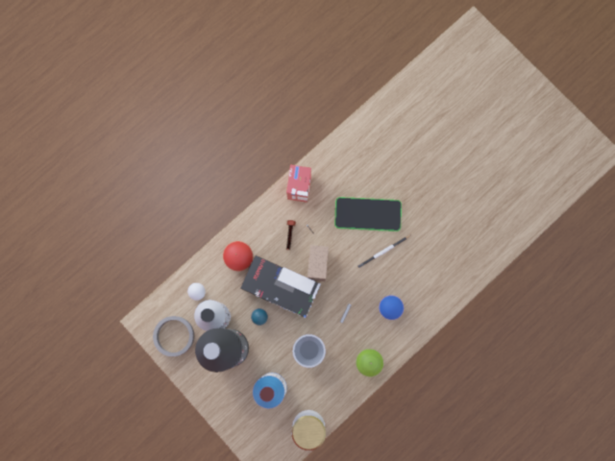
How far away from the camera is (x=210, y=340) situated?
53.53 inches

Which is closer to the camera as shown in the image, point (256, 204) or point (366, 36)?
point (256, 204)

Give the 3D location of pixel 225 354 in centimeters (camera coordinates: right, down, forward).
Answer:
(-16.0, 24.3, 136.0)

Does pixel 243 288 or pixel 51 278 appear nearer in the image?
pixel 243 288

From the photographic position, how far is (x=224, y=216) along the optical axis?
2.396 m

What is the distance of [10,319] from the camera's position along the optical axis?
2348mm

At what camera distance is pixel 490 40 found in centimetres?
173.9

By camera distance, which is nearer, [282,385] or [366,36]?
[282,385]

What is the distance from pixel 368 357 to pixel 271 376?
22.7 centimetres

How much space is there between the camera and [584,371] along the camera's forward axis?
7.581 ft

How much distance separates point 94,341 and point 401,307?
3.951 feet

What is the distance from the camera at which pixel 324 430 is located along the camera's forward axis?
1495mm

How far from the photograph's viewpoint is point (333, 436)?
2.284 m

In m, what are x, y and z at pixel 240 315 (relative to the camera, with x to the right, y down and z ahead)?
(-0.157, 0.200, 1.641)

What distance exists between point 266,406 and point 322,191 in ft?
1.728

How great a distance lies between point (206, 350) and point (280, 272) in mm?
328

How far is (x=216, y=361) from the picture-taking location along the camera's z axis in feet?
4.447
